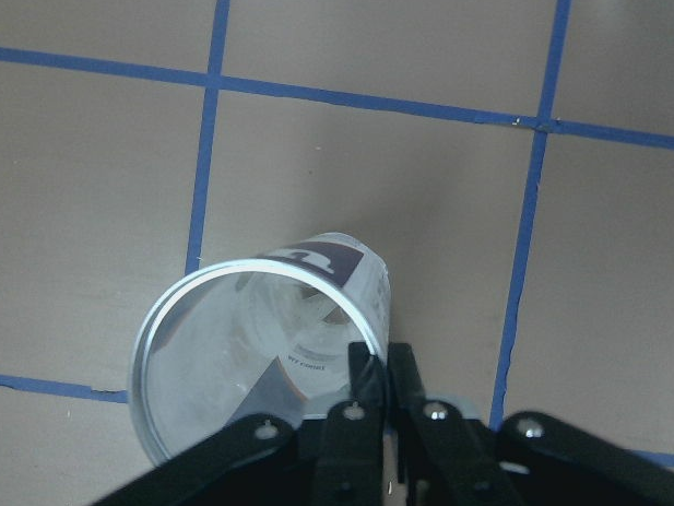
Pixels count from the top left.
Prompt: What's the distance from my viewpoint to the point at (519, 192)? Answer in a sentence.
Response: From the viewpoint of this photo, the point at (519, 192) is 37.0 centimetres away.

Prompt: Find the distance between the point at (564, 188) and the camera. Answer in a sentence.
Response: The point at (564, 188) appears at a camera distance of 37.0 centimetres.

Prompt: The point at (145, 136) or the point at (460, 437): which one is nearer the camera? Answer in a sentence.
Response: Checking the point at (145, 136) against the point at (460, 437), the one with less depth is the point at (460, 437).

Prompt: depth from camera for the point at (38, 118)
Answer in a sentence.
Response: From where the picture was taken, the point at (38, 118) is about 37.0 centimetres away.

Prompt: What's the distance from my viewpoint to the point at (202, 179)? Answer in a sentence.
Response: Along the camera's viewing axis, the point at (202, 179) is 37.1 centimetres out.

Prompt: I need to know: is the point at (113, 449) over 20 centimetres from the camera? Yes or no?
Response: Yes.

Prompt: Distance of the point at (113, 449) relative to the point at (460, 437)? Answer in a sentence.
Response: The Euclidean distance from the point at (460, 437) to the point at (113, 449) measures 35.5 centimetres.

